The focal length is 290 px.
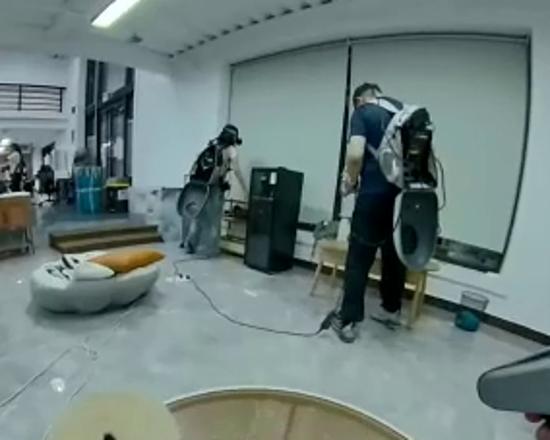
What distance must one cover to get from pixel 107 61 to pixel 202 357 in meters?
4.34

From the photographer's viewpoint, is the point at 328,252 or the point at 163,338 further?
the point at 328,252

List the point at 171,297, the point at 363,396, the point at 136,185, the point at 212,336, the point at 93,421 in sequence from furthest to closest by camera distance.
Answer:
the point at 136,185, the point at 171,297, the point at 212,336, the point at 363,396, the point at 93,421

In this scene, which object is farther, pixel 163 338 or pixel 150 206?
pixel 150 206

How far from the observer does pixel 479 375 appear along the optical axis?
144.7 cm

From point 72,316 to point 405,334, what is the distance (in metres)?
2.31

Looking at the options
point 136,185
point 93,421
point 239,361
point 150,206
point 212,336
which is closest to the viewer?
point 93,421

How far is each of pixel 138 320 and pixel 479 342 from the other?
98.27 inches

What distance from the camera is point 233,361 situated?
4.390ft

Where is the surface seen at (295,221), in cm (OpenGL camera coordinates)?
(21.9, -1.7, -322.9)

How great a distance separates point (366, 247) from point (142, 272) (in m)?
1.46

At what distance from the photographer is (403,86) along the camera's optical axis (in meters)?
2.95

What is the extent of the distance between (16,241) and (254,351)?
3460mm

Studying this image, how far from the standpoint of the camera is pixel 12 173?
16.779 feet

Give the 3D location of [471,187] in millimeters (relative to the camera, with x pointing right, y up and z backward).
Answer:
(1812, 386, -2593)

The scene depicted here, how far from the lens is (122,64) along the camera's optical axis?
396.0cm

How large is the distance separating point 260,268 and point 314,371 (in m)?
1.79

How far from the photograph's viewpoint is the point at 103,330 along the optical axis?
1.46m

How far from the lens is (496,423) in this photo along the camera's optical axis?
1008 millimetres

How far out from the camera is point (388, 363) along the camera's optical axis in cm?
149.0

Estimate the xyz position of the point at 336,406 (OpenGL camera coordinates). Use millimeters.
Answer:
(130, -355, -494)

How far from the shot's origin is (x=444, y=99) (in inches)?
107.40

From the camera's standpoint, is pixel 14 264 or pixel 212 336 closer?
pixel 212 336
